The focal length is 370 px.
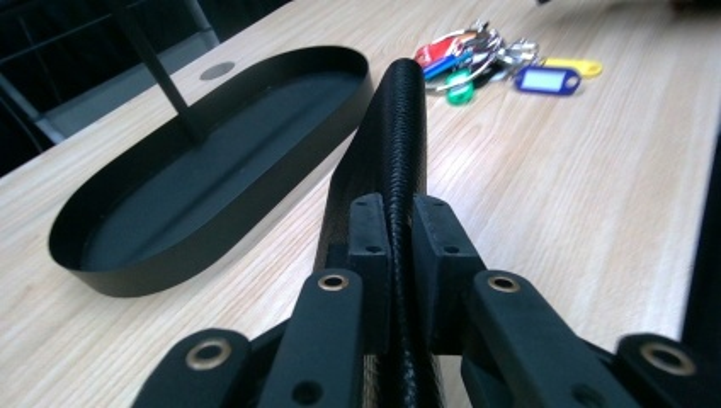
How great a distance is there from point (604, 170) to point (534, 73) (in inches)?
4.21

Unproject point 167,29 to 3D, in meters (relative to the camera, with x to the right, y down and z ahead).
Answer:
(-0.834, -0.754, 1.580)

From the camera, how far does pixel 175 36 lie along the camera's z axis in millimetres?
1610

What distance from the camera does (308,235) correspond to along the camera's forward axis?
24.2 centimetres

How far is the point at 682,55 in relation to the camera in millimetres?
283

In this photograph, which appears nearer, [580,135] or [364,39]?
[580,135]

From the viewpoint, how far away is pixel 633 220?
0.194 m

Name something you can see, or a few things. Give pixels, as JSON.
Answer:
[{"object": "black textured case", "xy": [400, 162]}]

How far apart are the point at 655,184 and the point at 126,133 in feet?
1.627

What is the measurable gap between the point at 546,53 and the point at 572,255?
0.225 metres

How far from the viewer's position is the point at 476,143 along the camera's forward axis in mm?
267

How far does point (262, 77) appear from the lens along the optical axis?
1.295ft

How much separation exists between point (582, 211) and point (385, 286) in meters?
0.174

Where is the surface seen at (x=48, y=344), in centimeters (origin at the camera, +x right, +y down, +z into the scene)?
(-19.4, 8.7, 22.8)

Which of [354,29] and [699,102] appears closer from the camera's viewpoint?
[699,102]

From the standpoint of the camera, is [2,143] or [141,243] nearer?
[141,243]

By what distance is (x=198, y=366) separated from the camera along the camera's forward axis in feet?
0.176

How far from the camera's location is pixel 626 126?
24.3 cm
